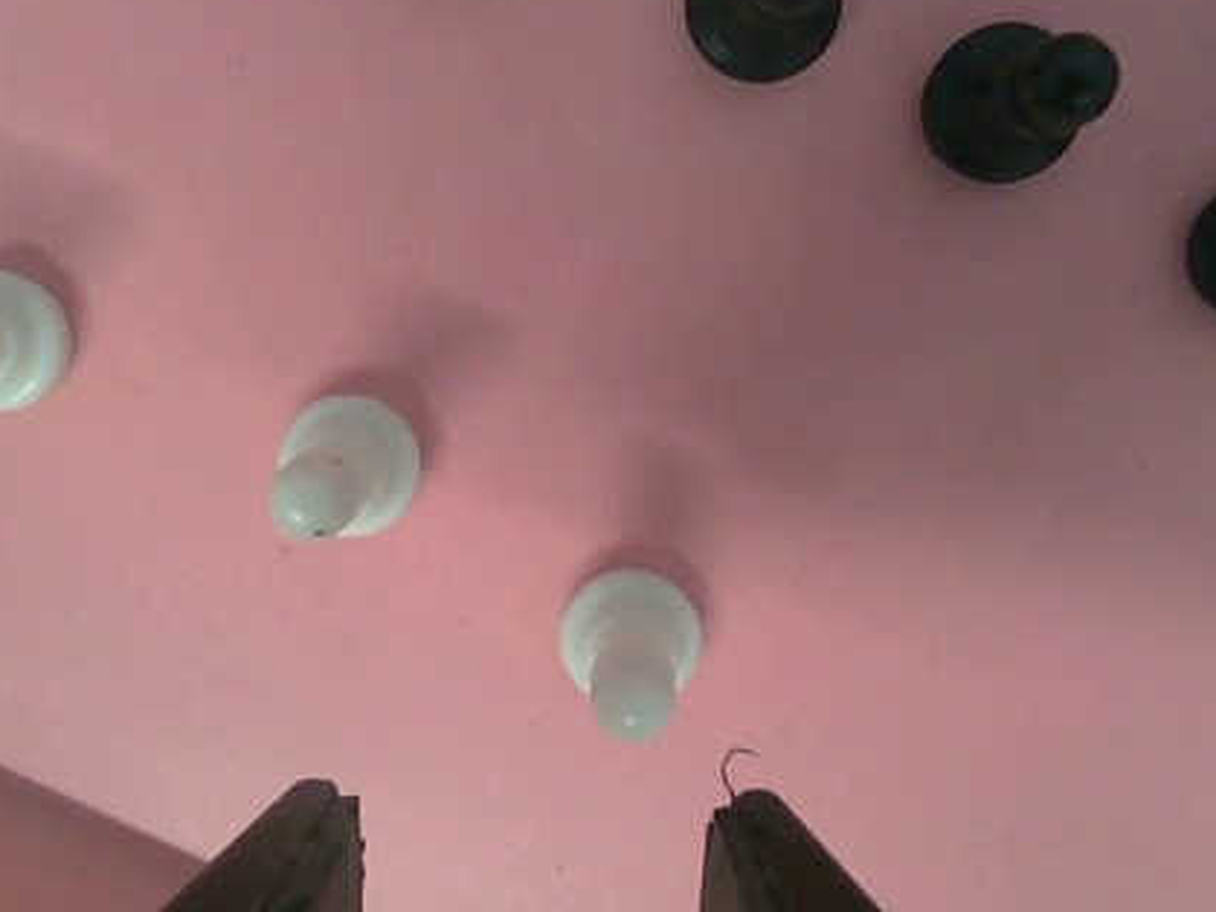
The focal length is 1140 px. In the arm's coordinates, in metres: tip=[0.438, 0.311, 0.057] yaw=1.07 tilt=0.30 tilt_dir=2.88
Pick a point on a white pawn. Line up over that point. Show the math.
White pawn: pixel (631, 637)
Where the gripper would land: (568, 684)
Offset right in the picture ≈ 0.007 m
Offset up in the picture ≈ 0.010 m
Picture right, in the arm's axes = (cos(yaw), sin(yaw)) = (cos(1.07), sin(1.07)) = (0.480, 0.877)
Picture up, in the arm's axes = (-sin(yaw), cos(yaw)) = (-0.877, 0.480)
Move = offset right × picture right + offset up × picture up = 0.007 × (0.480, 0.877) + 0.010 × (-0.877, 0.480) = (-0.005, 0.011) m
Target = tip + move = (0.438, 0.311) + (-0.005, 0.011) = (0.433, 0.322) m
Distance to move = √((-0.005)² + 0.011²) = 0.012 m
Lined up already (within 0.02 m)? 0.012 < 0.02, so yes
